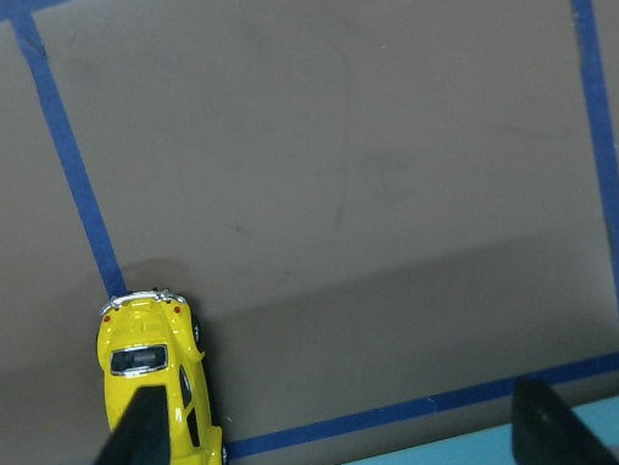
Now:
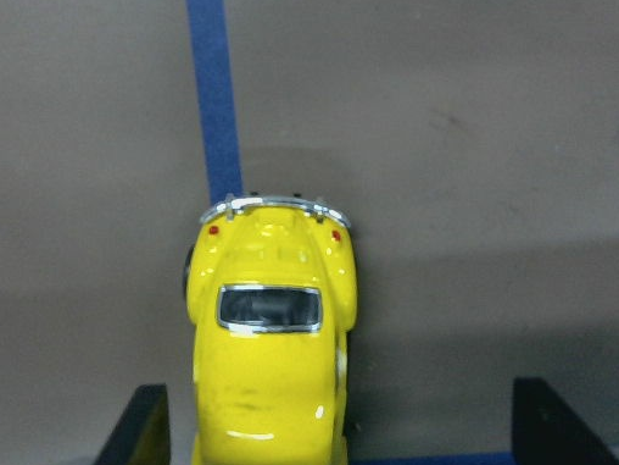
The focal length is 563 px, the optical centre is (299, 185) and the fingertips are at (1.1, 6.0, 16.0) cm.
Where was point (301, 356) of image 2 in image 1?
[159, 384]
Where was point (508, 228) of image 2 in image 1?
[288, 284]
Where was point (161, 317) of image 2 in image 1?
[87, 375]
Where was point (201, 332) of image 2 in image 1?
[106, 380]
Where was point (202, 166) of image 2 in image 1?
[100, 280]
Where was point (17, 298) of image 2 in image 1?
[5, 376]
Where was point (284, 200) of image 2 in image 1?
[145, 294]
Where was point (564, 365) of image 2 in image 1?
[346, 358]
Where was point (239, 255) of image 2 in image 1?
[120, 332]
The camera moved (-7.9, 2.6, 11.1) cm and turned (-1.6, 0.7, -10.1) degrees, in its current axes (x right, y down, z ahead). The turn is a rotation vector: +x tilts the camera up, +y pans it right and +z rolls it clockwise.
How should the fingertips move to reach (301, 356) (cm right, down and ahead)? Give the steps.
Match in image 1: (159, 384)
Lens distortion: small
Without the rotation = (159, 384) rotated by (1.6, -0.7, 10.1) degrees = (122, 339)
Disparity in x = 122 - 301 = -179 px
Pixels from centre = 122 - 299 = -177 px
Depth = (focal length · move right - pixels from centre · move ahead) / disparity = (563 · (-7.9) - (-177) · 11.1) / (-179) = (-4447.7 - (-1964.7)) / (-179) = -2483 / (-179) = 13.9 cm
Right of the camera = (x - centre x) · depth / focal length = (301 - 299) · 13.9 / 563 = 0.0 cm
Down from the camera = (y - centre y) · depth / focal length = (356 - 185) · 13.9 / 563 = 4.2 cm
From the fingertips = (right, down, depth) - fingertips = (0.0, 4.2, 13.9) - (1.1, 6.0, 16.0) = (-1.1, -1.8, -2.1) cm
Between the fingers? no
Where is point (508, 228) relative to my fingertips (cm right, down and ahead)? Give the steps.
Match in image 1: (288, 284)
Lens distortion: small
Without the rotation = (288, 284) rotated by (1.6, -0.7, 10.1) degrees = (265, 264)
Disparity in x = 265 - 508 = -243 px
Pixels from centre = 265 - 299 = -34 px
Depth = (focal length · move right - pixels from centre · move ahead) / disparity = (563 · (-7.9) - (-34) · 11.1) / (-243) = (-4447.7 - (-377.4)) / (-243) = -4070.3 / (-243) = 16.8 cm
Right of the camera = (x - centre x) · depth / focal length = (508 - 299) · 16.8 / 563 = 6.2 cm
Down from the camera = (y - centre y) · depth / focal length = (228 - 185) · 16.8 / 563 = 1.3 cm
From the fingertips = (right, down, depth) - fingertips = (6.2, 1.3, 16.8) - (1.1, 6.0, 16.0) = (5.1, -4.7, 0.8) cm
Between the fingers? no
